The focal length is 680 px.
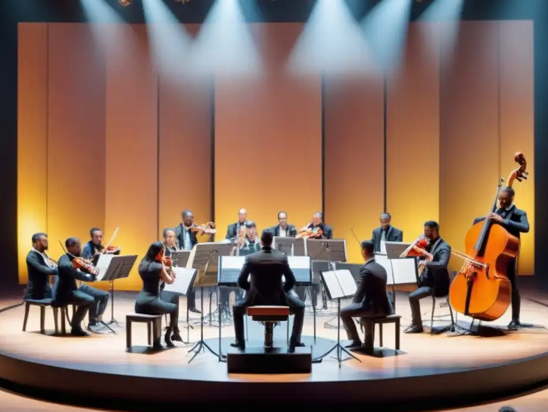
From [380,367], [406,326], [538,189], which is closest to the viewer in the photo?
[380,367]

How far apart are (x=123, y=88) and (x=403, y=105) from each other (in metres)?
4.38

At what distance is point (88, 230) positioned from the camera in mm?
10628

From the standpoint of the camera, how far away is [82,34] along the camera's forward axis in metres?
10.7

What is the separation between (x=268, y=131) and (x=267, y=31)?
1.54 meters

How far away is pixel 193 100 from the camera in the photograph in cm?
1075

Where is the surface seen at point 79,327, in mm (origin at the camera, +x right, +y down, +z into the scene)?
(-2039, 1271, 7106)

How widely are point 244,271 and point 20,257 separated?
20.5 feet

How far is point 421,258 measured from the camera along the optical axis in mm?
7800

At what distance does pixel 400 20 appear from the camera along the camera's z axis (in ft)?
34.5

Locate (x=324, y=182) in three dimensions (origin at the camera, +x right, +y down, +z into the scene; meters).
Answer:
(0.80, -0.37, 10.78)

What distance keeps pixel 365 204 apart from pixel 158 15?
4384mm

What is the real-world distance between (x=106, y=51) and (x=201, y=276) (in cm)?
513

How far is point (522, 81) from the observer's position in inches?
423

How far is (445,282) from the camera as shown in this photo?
711cm

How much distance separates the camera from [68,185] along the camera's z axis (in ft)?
35.0

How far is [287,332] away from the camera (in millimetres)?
6391

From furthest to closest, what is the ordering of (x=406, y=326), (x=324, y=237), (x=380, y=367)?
(x=324, y=237) > (x=406, y=326) > (x=380, y=367)

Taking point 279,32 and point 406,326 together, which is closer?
point 406,326

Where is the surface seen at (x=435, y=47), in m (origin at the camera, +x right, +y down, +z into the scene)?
(2.51, -2.45, 10.53)

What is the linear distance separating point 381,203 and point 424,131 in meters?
1.30

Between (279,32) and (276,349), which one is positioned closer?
(276,349)
